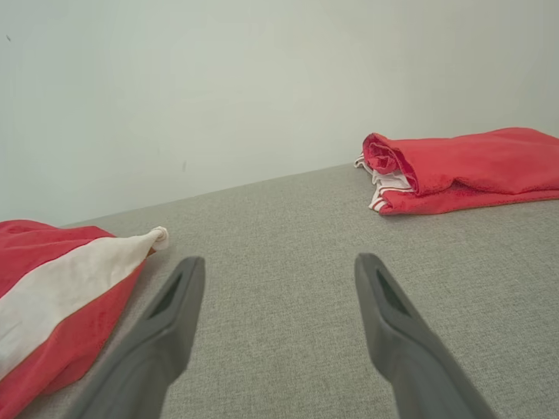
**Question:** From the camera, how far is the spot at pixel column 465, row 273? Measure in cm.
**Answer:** ~25.7 centimetres

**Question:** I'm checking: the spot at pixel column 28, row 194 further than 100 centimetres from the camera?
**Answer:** no

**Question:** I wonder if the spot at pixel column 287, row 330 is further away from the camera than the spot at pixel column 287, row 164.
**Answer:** no

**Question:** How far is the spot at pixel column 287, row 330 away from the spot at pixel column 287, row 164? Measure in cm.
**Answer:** ~47.0 centimetres

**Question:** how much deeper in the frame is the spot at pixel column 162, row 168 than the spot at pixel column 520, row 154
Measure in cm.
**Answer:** ~31.7 centimetres

